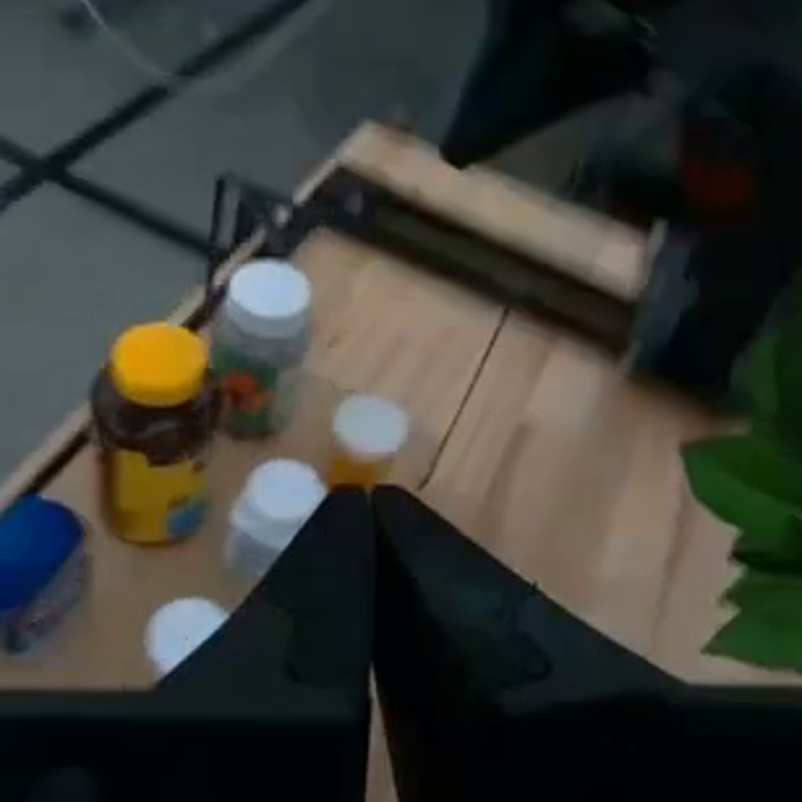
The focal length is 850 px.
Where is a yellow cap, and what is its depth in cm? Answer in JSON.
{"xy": [155, 364], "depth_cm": 43.3}
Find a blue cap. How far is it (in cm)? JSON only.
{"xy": [22, 549], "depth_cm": 39.9}
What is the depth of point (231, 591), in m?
0.500
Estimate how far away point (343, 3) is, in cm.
303.4
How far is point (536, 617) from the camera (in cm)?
7.0
